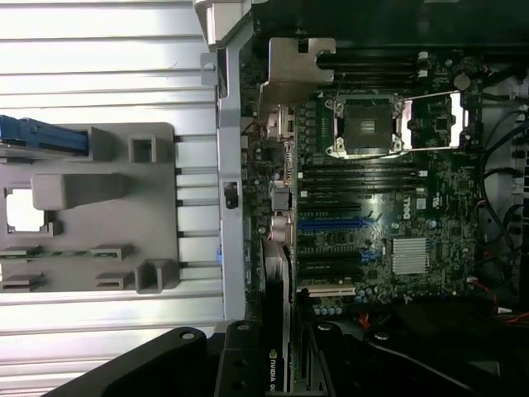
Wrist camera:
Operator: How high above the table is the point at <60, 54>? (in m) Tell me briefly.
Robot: It's 0.000 meters up.
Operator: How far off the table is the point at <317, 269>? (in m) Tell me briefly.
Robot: It's 0.016 meters up.
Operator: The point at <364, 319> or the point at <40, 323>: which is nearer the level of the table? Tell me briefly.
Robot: The point at <40, 323> is lower.
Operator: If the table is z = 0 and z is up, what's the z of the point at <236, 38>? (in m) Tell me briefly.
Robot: It's 0.152 meters up.
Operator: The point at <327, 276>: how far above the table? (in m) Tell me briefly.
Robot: It's 0.016 meters up.
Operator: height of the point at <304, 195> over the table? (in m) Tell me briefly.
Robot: It's 0.032 meters up.
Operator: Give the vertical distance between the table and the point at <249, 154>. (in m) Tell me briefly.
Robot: It's 0.022 meters up.
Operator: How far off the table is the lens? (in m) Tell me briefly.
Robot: It's 0.409 meters up.
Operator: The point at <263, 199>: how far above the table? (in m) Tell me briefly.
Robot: It's 0.017 meters up.
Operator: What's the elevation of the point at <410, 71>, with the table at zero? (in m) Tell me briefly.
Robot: Its height is 0.021 meters.
